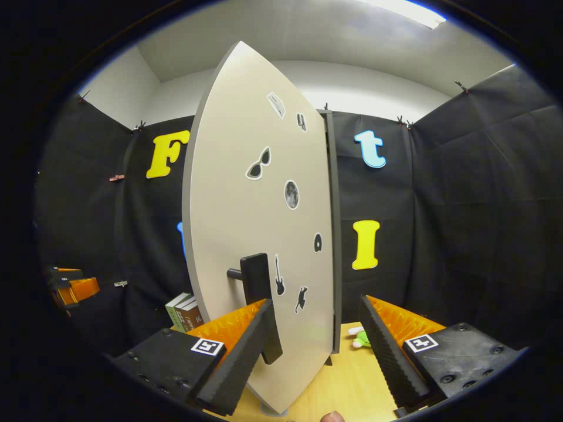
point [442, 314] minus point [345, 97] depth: -0.401 m
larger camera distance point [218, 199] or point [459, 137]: point [459, 137]
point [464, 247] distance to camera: 0.529 m
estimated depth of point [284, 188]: 0.269 m
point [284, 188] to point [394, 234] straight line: 0.965 m
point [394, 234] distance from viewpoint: 0.952 m
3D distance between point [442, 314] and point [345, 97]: 1.647 m
